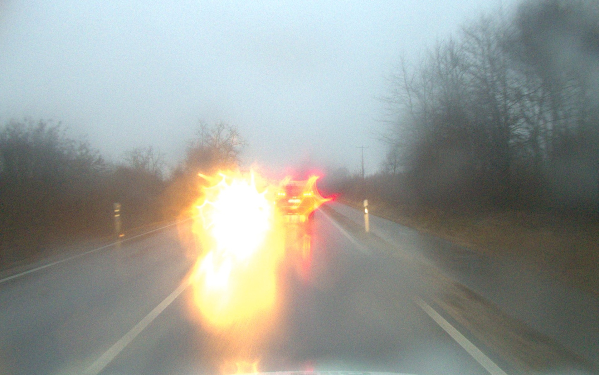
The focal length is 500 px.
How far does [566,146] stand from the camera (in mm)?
22550

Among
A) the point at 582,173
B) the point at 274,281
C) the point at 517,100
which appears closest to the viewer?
the point at 274,281

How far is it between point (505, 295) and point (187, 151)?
45.3 m

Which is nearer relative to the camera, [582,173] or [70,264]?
[70,264]

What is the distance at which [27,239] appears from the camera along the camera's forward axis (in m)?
17.4

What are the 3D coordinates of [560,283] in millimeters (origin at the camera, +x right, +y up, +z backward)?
(4819, -1786, -9495)

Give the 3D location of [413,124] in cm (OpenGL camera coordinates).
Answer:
(750, 389, -3462)

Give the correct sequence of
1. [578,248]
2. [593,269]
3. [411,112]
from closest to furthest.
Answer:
[593,269] < [578,248] < [411,112]

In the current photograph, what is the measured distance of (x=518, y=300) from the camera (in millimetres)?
7687

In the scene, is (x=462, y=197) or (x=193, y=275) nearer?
(x=193, y=275)

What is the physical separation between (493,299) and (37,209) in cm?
1635

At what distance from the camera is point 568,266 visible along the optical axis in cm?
1072

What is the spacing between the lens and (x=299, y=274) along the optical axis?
2064 centimetres

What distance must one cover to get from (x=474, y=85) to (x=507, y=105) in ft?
9.02

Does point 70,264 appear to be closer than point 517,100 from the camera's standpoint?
Yes

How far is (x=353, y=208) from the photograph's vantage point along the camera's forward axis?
56.3 ft

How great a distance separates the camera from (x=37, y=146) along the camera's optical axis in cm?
3550

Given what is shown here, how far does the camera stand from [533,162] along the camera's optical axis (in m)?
26.9

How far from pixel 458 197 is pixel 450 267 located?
64.8ft

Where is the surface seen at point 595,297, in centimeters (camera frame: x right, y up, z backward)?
(482, -177, -833)

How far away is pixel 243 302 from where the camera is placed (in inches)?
262

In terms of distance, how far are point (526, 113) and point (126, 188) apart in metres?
21.0

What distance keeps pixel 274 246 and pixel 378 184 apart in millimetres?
22186
